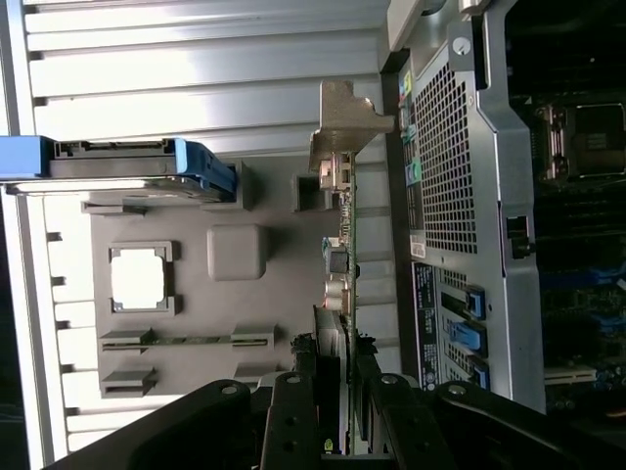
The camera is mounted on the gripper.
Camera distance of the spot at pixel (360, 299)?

~34.8 cm

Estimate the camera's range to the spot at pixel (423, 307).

~32.9 cm

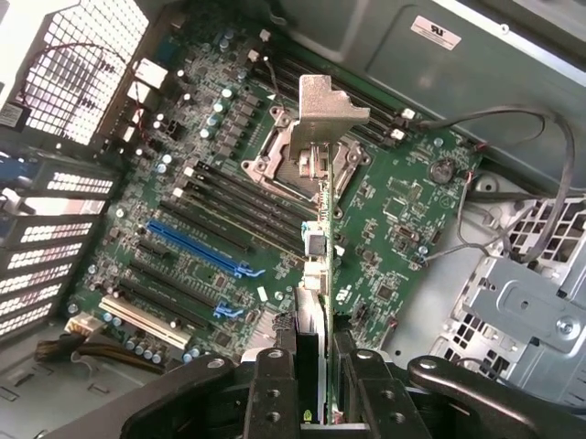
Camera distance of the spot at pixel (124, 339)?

~33.5 cm

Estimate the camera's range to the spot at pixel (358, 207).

~33.4 cm

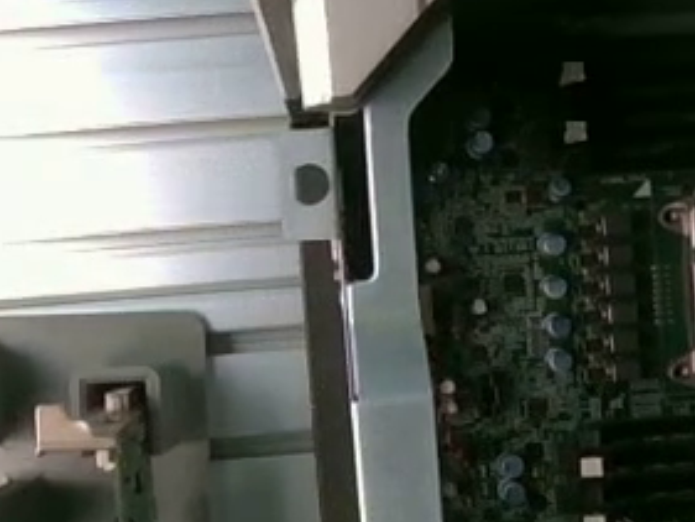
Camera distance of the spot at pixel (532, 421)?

~34.4 cm

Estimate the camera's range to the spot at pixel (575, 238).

~34.8 cm

